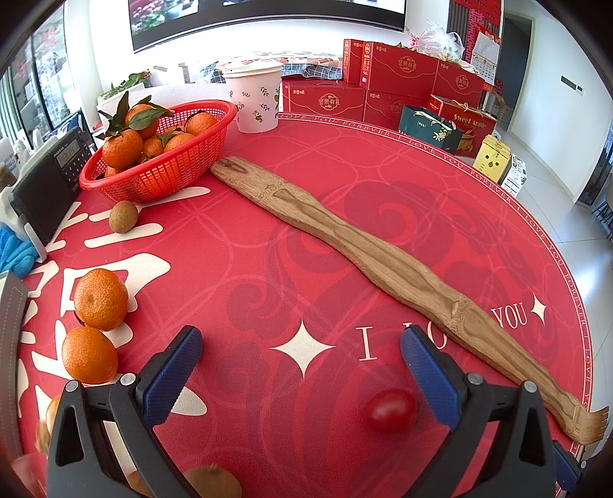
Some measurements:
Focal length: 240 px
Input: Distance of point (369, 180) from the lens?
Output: 0.193 m
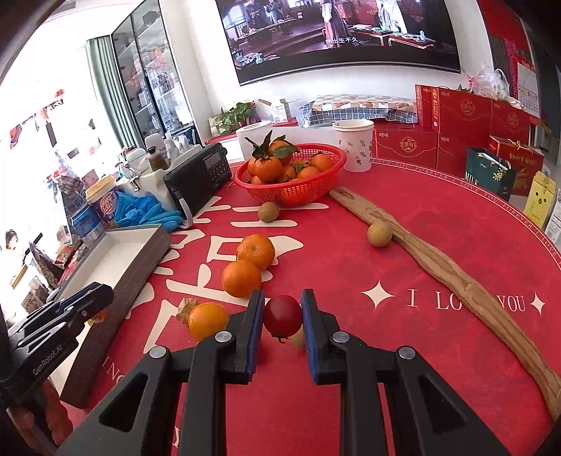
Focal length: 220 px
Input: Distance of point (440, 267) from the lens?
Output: 0.160 m
